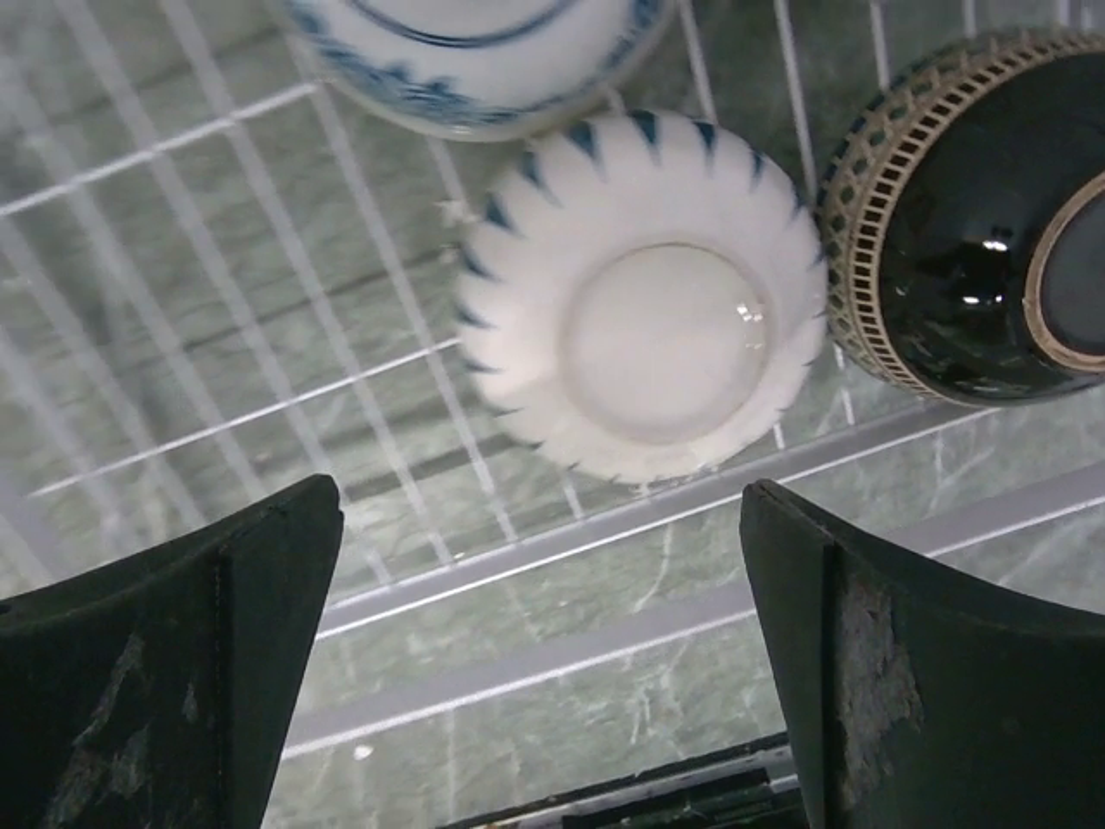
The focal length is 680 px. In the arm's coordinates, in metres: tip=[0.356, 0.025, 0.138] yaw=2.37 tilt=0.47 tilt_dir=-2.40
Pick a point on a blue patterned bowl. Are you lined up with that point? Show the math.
Blue patterned bowl: at (473, 69)
Spot straight below the gripper: (549, 414)
Error right in the picture ≈ -0.017 m
Error up in the picture ≈ 0.084 m
Picture right, in the arm's axes = (cos(yaw), sin(yaw)) = (cos(2.37), sin(2.37)) = (-0.717, 0.697)
Picture up, in the arm's axes = (-sin(yaw), cos(yaw)) = (-0.697, -0.717)
Move = error right · picture right + error up · picture up = -0.017 · (-0.717, 0.697) + 0.084 · (-0.697, -0.717) = (-0.046, -0.072) m
Goal = tip + move = (0.356, 0.025) + (-0.046, -0.072) = (0.310, -0.047) m
Length of the move = √((-0.046)² + (-0.072)²) = 0.085 m
Lined up (within 0.02 m)? 0.085 ≥ 0.02, so no
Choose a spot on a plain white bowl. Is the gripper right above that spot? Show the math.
Plain white bowl: at (643, 280)
Spot straight below the gripper: (549, 414)
Error right in the picture ≈ 0.022 m
Error up in the picture ≈ 0.037 m
Picture right, in the arm's axes = (cos(yaw), sin(yaw)) = (cos(2.37), sin(2.37)) = (-0.717, 0.697)
Picture up, in the arm's axes = (-sin(yaw), cos(yaw)) = (-0.697, -0.717)
Move = error right · picture right + error up · picture up = 0.022 · (-0.717, 0.697) + 0.037 · (-0.697, -0.717) = (-0.042, -0.011) m
Goal = tip + move = (0.356, 0.025) + (-0.042, -0.011) = (0.314, 0.014) m
Length of the move = √((-0.042)² + (-0.011)²) = 0.043 m
Lined up (within 0.02 m)? 0.043 ≥ 0.02, so no
